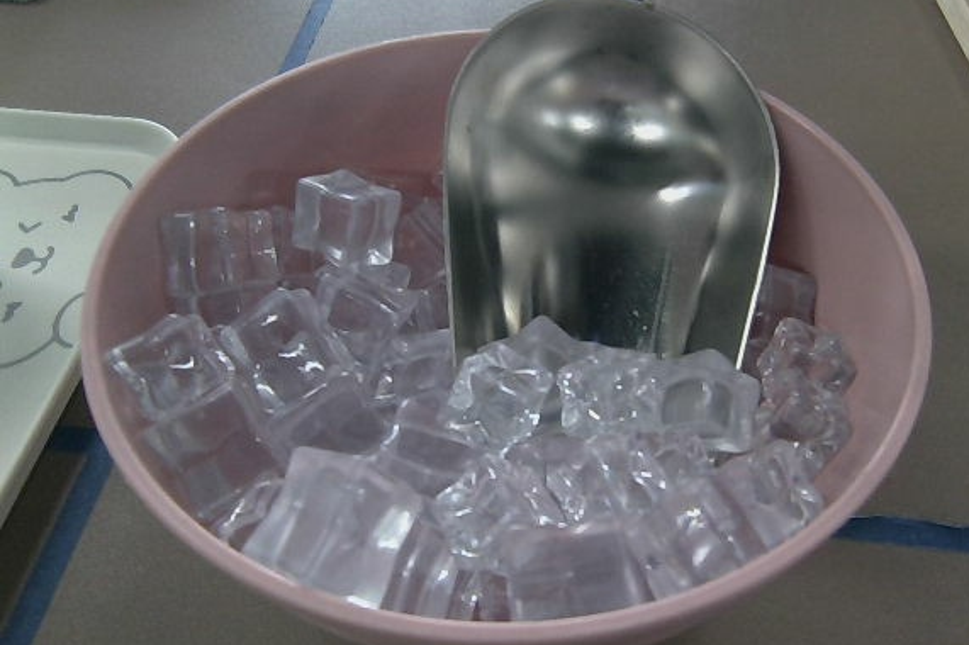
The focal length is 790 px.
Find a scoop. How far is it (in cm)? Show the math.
Location: (613, 167)
Edge pixels: (447, 127), (774, 135)
Apparent size = √((774 − 447)² + (135 − 127)²) = 327 px
Physical size ≈ 9.6 cm
Depth = focal length × physical size / apparent size = 790 × 9.6 / 327 = 23.2 cm
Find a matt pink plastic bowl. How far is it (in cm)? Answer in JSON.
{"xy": [364, 109], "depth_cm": 25.7}
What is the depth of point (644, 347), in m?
0.22
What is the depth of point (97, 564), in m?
0.24
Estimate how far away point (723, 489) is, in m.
0.18
